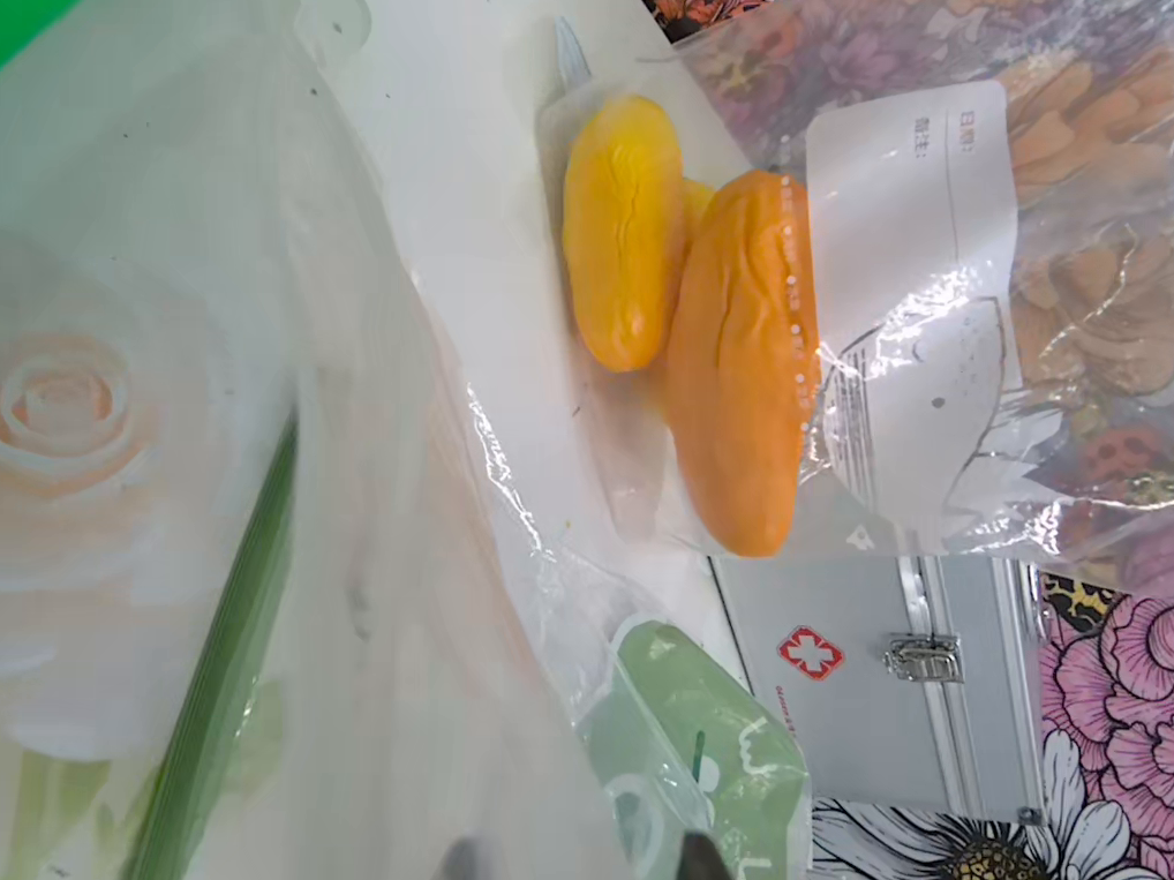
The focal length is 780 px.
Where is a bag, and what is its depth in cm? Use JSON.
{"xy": [1046, 307], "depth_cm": 29.6}
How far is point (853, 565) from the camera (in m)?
0.44
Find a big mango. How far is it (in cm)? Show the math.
Position in the image: (746, 326)
Endpoints: (724, 548), (760, 172)
Size in the image = √((760 - 724)² + (548 - 172)²) = 378 px
Physical size ≈ 15.7 cm
Depth = focal length · physical size / size in the image = 780 · 15.7 / 378 = 32.4 cm
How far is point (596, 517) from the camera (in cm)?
38.2
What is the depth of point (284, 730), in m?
0.23
